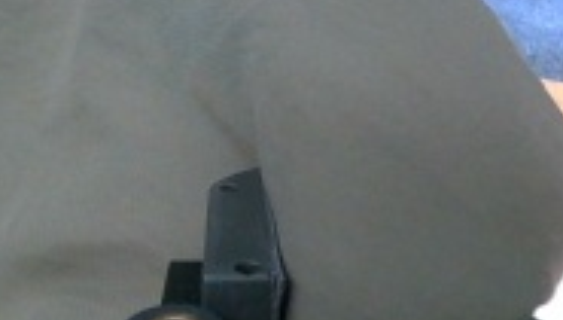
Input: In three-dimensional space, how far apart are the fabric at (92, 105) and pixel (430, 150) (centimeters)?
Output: 10.2 centimeters
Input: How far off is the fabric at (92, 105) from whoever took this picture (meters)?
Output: 0.156 meters
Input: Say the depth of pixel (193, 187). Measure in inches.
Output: 5.3 inches
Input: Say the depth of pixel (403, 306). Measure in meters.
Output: 0.072 meters
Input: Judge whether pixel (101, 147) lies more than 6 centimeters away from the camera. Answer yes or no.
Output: Yes
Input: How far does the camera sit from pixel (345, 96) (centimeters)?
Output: 8.2 centimeters
